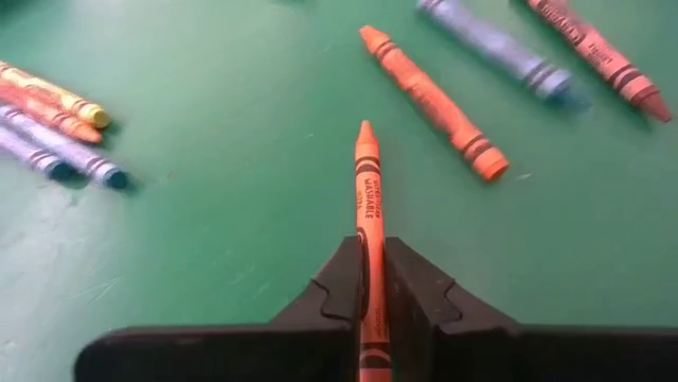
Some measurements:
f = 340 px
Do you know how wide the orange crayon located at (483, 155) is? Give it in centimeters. Just about 1.0 centimeters.
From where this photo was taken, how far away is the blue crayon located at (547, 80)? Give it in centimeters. Close to 12.9 centimeters.
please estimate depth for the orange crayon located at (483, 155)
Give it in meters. Depth: 0.114 meters.
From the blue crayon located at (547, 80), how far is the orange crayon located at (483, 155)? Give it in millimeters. It's about 45 millimeters.
